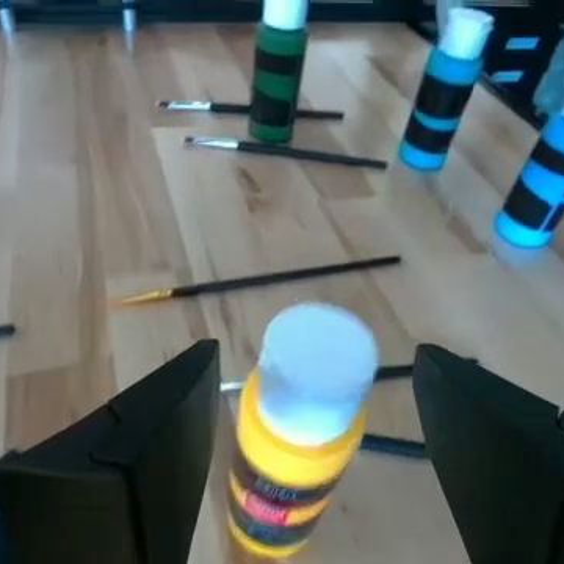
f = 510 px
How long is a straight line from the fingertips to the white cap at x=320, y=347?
0.8 cm
